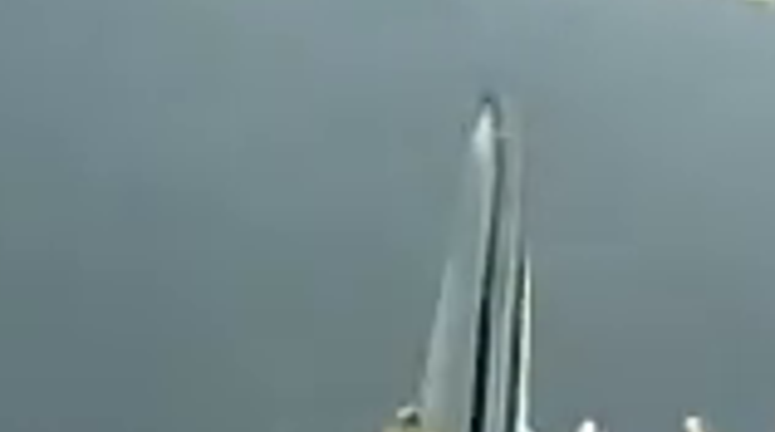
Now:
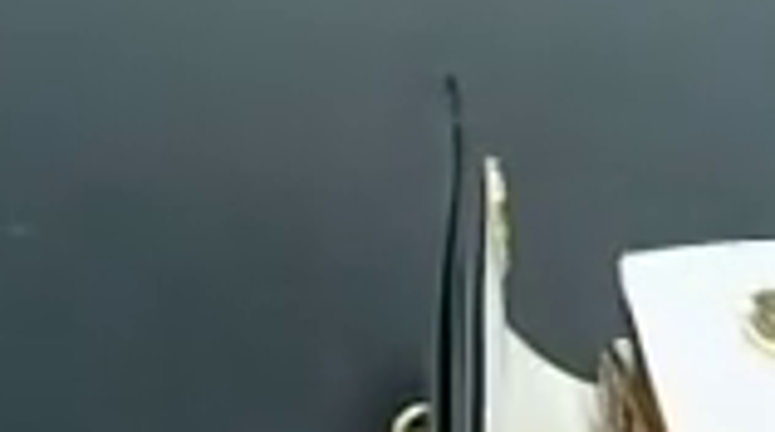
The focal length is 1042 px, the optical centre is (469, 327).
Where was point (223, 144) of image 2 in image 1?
[175, 374]
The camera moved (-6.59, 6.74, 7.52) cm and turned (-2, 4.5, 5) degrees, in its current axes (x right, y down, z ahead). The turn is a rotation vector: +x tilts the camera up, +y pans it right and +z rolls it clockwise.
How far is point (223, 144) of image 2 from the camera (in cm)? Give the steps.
In image 1: (175, 374)
Lens distortion: too large to triangulate
Estimated depth ≈ 29.0 cm
